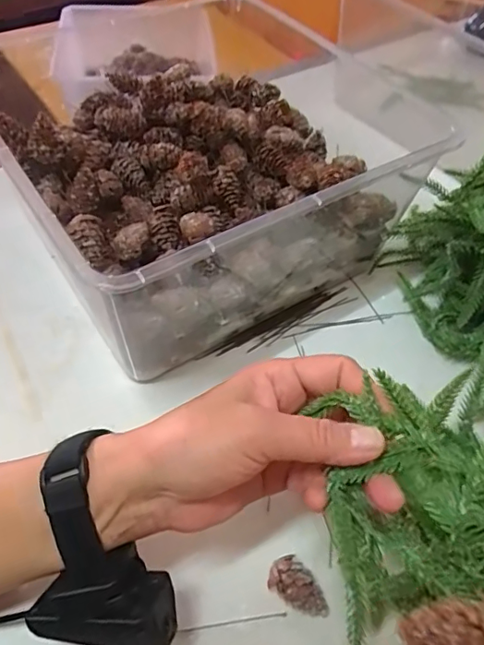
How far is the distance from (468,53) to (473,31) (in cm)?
2.8

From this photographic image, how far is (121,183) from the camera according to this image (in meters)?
0.414

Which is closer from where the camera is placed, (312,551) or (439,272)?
(312,551)

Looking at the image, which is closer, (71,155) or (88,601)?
(88,601)

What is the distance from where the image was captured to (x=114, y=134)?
43.1 centimetres

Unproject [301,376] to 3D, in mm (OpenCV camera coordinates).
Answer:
(30, 28, 271)

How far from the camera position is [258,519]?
34.2cm

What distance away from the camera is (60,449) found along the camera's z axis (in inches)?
10.36

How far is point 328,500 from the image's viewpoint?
0.800 ft

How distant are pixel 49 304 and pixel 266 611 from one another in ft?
0.909

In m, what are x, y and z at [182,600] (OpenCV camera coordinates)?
(-0.035, 0.162, 0.311)

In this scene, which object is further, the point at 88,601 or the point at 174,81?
the point at 174,81

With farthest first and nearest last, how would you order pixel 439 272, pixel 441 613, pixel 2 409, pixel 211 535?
pixel 439 272 → pixel 2 409 → pixel 211 535 → pixel 441 613

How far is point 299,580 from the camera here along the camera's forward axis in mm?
304

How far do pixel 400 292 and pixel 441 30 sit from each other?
54.1 cm

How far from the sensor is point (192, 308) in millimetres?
348

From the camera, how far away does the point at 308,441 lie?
0.780 feet

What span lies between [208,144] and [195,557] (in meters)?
0.324

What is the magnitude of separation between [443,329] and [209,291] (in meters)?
0.194

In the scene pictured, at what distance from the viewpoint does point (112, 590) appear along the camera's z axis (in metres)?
0.242

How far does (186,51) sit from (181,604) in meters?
1.135

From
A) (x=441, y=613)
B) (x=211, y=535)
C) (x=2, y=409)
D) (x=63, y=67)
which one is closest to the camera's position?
(x=441, y=613)

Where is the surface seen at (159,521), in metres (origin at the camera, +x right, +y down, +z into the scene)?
(-0.040, 0.095, 0.251)
